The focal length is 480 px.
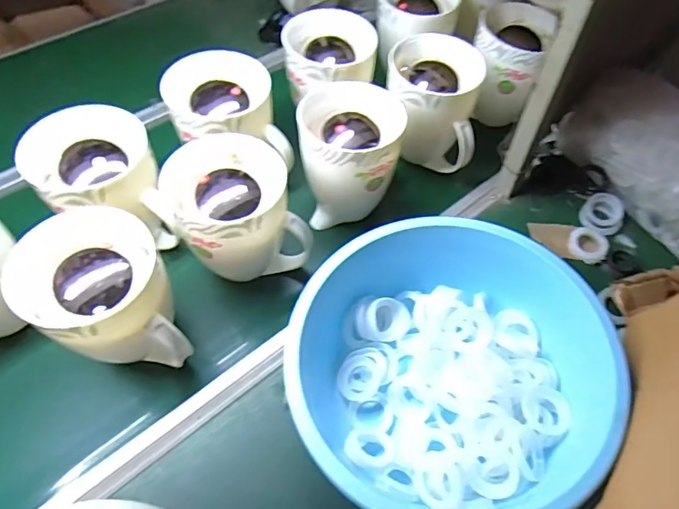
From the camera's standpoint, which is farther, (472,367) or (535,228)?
(535,228)

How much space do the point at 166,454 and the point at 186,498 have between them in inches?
2.27

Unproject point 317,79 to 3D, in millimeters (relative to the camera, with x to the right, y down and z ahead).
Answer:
(-34, -280, 776)

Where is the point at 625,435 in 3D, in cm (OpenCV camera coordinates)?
(28.7, 18.1, 46.5)

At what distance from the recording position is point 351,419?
2.001ft

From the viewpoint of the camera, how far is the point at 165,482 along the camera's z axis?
59.8cm

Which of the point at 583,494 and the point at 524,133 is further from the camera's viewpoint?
the point at 524,133

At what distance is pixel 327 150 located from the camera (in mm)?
658

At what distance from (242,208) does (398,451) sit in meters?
0.372

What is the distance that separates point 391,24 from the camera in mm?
876

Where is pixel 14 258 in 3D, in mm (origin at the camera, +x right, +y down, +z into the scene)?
(-347, 4, 547)

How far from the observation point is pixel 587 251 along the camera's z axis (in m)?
0.769

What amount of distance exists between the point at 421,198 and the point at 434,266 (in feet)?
0.783

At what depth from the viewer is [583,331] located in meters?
0.565

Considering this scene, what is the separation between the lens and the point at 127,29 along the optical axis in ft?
3.911

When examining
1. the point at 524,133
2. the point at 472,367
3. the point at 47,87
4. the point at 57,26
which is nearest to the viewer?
the point at 472,367

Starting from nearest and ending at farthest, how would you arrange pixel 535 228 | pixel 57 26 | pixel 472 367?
pixel 472 367 → pixel 535 228 → pixel 57 26

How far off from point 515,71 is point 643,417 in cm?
59.8

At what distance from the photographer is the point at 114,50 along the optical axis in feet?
3.952

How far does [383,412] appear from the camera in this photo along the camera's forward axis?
0.631 meters

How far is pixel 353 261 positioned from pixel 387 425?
0.215 m

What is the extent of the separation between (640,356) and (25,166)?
78.1cm

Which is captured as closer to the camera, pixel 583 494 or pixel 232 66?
pixel 583 494
